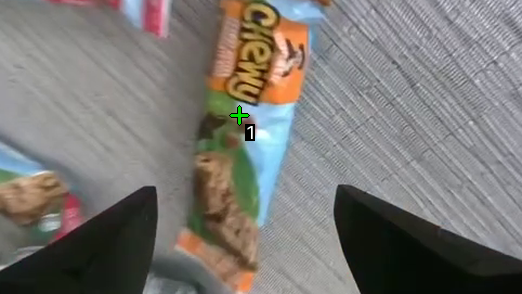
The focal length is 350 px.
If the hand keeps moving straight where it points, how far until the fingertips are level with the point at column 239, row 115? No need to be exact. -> 0.03 meters
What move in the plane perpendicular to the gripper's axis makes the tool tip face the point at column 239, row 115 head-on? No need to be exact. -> left 0.00 meters, up 0.02 meters
